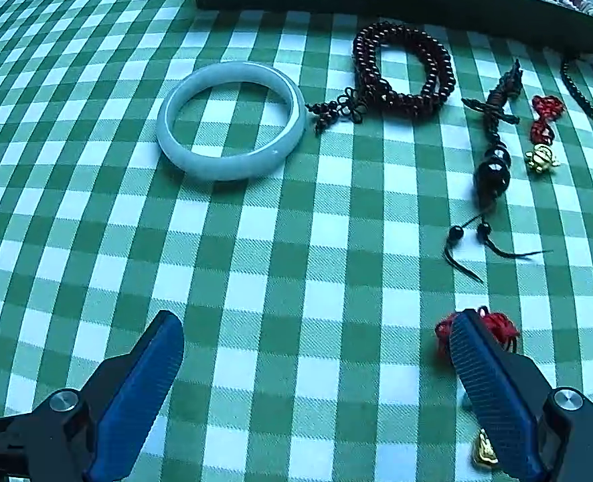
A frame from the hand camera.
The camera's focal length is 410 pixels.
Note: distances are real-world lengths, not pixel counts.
Can you estimate how far the spot at pixel 23,144 is from the spot at pixel 485,337? Tell me briefly.
Around 22.7 cm.

Compute the depth of the spot at pixel 485,337 in camera coordinates. Tell me briefly.
About 9.0 cm from the camera.

Which lies at a shorter distance from the camera: the spot at pixel 39,361 or the spot at pixel 244,82? Tell me briefly.
The spot at pixel 39,361.

